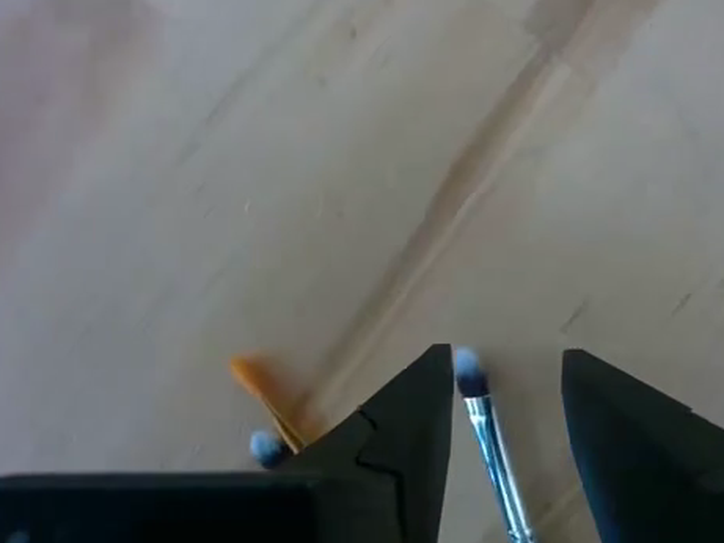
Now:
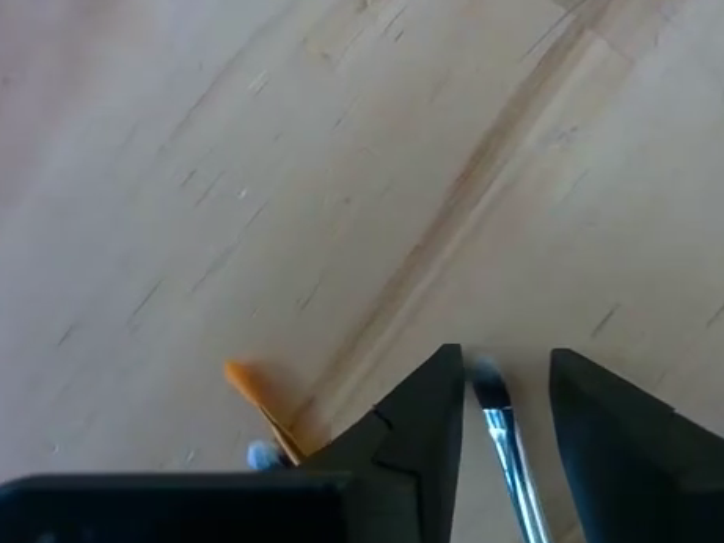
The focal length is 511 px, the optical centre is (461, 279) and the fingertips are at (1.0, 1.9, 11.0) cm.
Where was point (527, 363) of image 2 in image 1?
[505, 352]
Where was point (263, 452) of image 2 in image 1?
[265, 442]
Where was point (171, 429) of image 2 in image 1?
[181, 421]
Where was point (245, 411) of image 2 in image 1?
[248, 403]
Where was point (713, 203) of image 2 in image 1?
[672, 208]
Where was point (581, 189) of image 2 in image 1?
[554, 196]
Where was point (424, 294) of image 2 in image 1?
[412, 292]
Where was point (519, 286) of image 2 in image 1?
[498, 283]
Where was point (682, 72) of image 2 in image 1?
[639, 92]
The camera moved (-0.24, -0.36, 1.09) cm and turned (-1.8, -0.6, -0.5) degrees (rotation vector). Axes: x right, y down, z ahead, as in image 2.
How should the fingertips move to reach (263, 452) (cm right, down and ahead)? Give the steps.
In image 1: (265, 442)
Lens distortion: small
With the camera's turn undone = (265, 442) rotated by (1.8, 0.6, 0.5) degrees = (272, 422)
Parallax in y = 422 - 452 = -30 px
Pixels from centre = 422 - 279 = 143 px
Depth = (focal length * move down - pixels from centre * move ahead) / parallax = (511 * (-0.36) - 143 * 1.09) / (-30) = (-183.96 - 155.87) / (-30) = -339.83 / (-30) = 11.3 cm
Right of the camera = (x - centre x) * depth / focal length = (263 - 461) * 11.3 / 511 = -4.4 cm
Down from the camera = (y - centre y) * depth / focal length = (452 - 279) * 11.3 / 511 = 3.8 cm
From the fingertips = (right, down, depth) - fingertips = (-4.4, 3.8, 11.3) - (1.0, 1.9, 11.0) = (-5.4, 1.9, 0.3) cm
Would closing now pinch that exact spot? no
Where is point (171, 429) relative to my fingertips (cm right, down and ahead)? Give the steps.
In image 1: (181, 421)
Lens distortion: small
With the camera's turn undone = (181, 421) rotated by (1.8, 0.6, 0.5) degrees = (189, 401)
Parallax in y = 401 - 429 = -28 px
Pixels from centre = 401 - 279 = 122 px
Depth = (focal length * move down - pixels from centre * move ahead) / parallax = (511 * (-0.36) - 122 * 1.09) / (-28) = (-183.96 - 132.98) / (-28) = -316.94 / (-28) = 11.3 cm
Right of the camera = (x - centre x) * depth / focal length = (171 - 461) * 11.3 / 511 = -6.4 cm
Down from the camera = (y - centre y) * depth / focal length = (429 - 279) * 11.3 / 511 = 3.3 cm
From the fingertips = (right, down, depth) - fingertips = (-6.4, 3.3, 11.3) - (1.0, 1.9, 11.0) = (-7.4, 1.4, 0.3) cm
Would closing now pinch that exact spot? no
